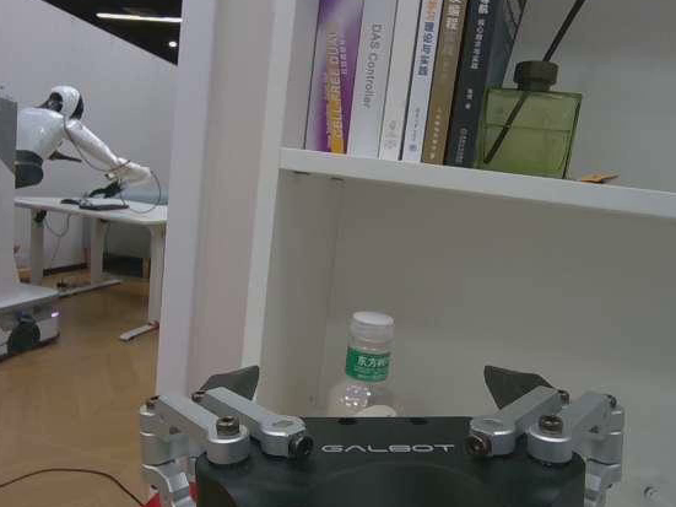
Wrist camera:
Pixel 5,451 is it farther from camera than the small bottle at 366,363? Return JSON.

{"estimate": true}

Pixel 281,365 is it farther from camera than pixel 242,319? Return JSON.

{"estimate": false}

Pixel 364,82 is it farther from camera than pixel 436,249? Return JSON.

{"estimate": false}

Pixel 42,131 is it farther from camera than pixel 567,273? Return JSON.

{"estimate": true}

Distance between pixel 5,451 and pixel 567,273 please
[mm] Return JSON.

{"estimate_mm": 1923}

